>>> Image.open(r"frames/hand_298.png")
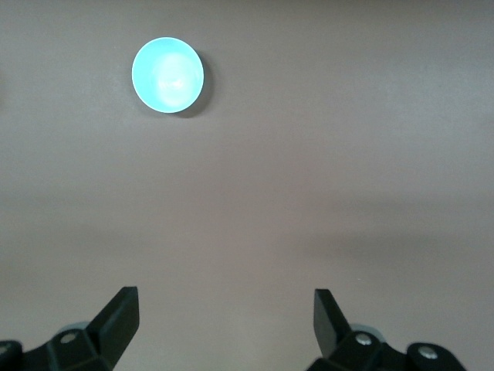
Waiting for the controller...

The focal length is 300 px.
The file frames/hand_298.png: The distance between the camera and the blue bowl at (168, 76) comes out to 52.9 cm.
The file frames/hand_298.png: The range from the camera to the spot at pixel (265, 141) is 54.6 cm.
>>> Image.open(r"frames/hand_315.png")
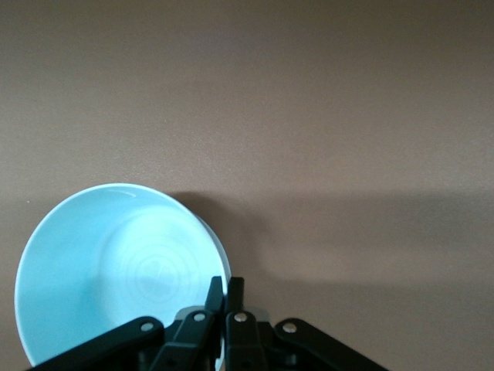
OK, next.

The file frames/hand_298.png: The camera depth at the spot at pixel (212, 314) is 59.5 cm.
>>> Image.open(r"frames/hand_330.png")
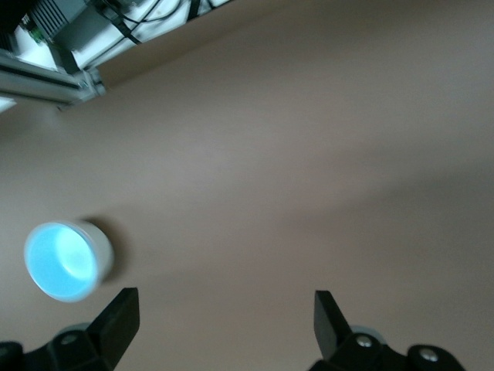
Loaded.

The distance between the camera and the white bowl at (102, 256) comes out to 47.3 cm.
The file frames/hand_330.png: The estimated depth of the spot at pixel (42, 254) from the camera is 47.3 cm.
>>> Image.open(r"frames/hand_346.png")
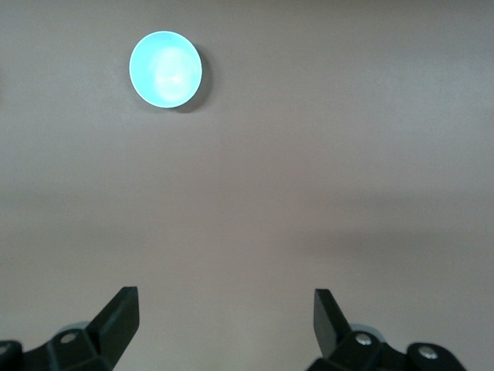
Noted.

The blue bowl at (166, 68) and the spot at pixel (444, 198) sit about 56.1 cm from each other.
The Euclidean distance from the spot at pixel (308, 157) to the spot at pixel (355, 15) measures 25.3 cm.
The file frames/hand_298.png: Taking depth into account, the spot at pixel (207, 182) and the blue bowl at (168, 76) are 20.2 cm apart.
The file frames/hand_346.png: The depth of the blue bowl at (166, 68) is 52.3 cm.
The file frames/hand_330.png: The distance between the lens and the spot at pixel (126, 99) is 46.0 cm.
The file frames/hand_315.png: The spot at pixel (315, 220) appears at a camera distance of 18.0 cm.
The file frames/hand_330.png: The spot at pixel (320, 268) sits 43.9 cm from the camera.
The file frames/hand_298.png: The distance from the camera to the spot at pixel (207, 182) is 56.1 cm.
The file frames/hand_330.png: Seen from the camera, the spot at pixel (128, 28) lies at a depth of 43.7 cm.
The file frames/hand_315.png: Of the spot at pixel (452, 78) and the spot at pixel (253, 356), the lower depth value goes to the spot at pixel (253, 356).
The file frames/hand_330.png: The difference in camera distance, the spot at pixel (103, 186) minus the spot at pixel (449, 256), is 8.3 cm.
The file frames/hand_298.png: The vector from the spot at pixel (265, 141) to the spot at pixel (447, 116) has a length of 32.9 cm.
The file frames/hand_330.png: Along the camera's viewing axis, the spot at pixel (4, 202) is 52.6 cm out.
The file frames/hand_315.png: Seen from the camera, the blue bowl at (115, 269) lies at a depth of 19.2 cm.
